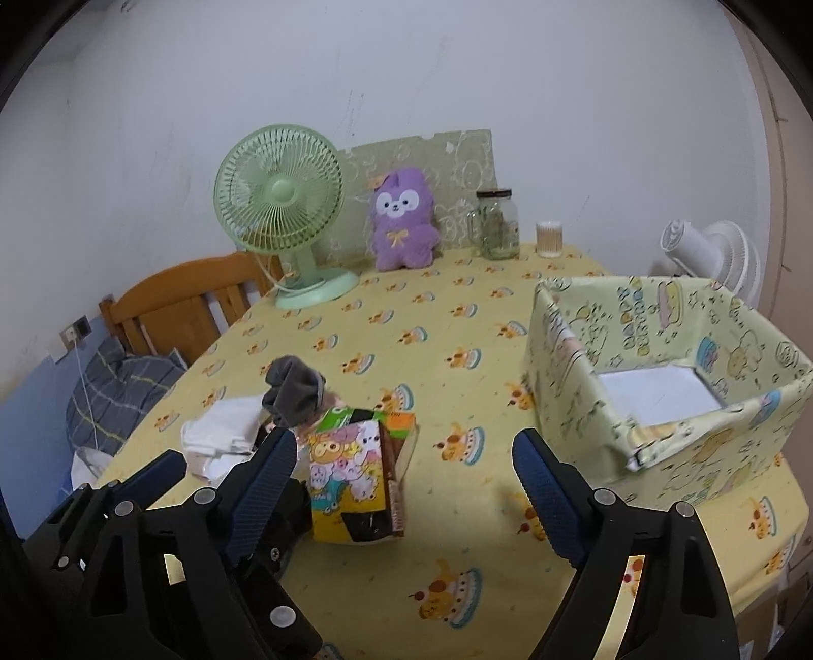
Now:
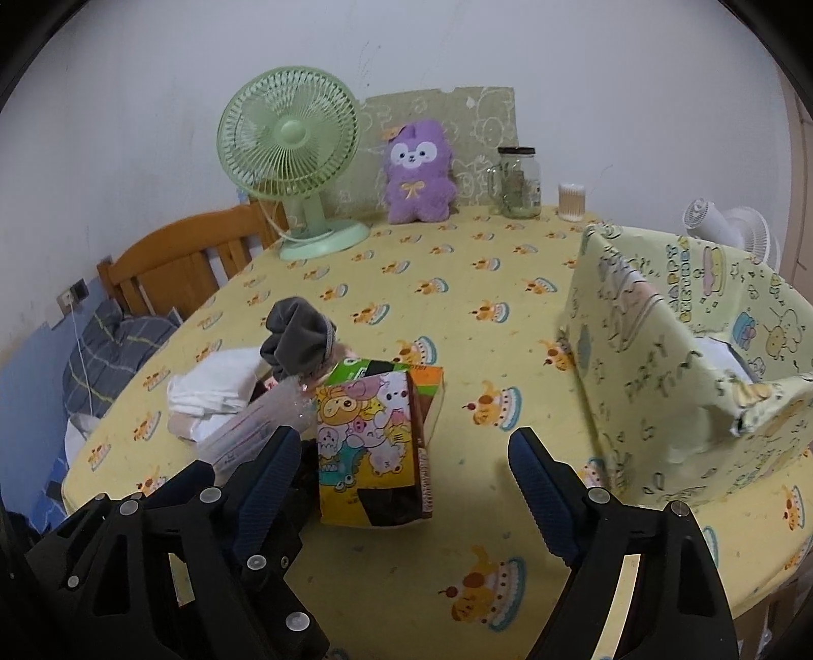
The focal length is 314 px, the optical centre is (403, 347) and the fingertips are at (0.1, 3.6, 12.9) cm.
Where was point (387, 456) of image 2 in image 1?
[364, 487]
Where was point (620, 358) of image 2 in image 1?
[557, 402]
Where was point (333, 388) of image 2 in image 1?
[321, 434]
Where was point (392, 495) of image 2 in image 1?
[368, 517]
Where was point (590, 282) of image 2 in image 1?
[538, 334]
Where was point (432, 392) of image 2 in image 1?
[404, 435]
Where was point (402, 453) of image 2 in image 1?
[375, 485]
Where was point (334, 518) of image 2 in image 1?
[323, 536]
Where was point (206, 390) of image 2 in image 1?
[216, 434]
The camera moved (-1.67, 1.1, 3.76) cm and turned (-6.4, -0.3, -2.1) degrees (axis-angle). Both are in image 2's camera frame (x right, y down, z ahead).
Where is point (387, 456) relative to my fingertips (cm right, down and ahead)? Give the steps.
In image 1: (364, 487)
Lens distortion: too large to triangulate
Depth ≈ 13.3 cm
Right of the camera ≈ -0.7 cm
Down from the camera ≈ 4.8 cm
Offset = (right, down, depth) - fingertips = (-0.7, 4.8, 13.3) - (0.1, 3.6, 12.9) = (-0.8, 1.2, 0.4) cm
If I closed now, would that point be between the fingertips? maybe
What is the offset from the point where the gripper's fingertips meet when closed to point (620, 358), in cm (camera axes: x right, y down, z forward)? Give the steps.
In image 1: (557, 402)
Lens distortion: too large to triangulate
Depth ≈ 12.0 cm
Right of the camera ≈ 10.0 cm
Down from the camera ≈ 0.5 cm
Offset = (right, down, depth) - fingertips = (10.0, 0.5, 12.0) - (0.1, 3.6, 12.9) = (9.9, -3.1, -0.9) cm
If I closed now, would that point be between the fingertips? no
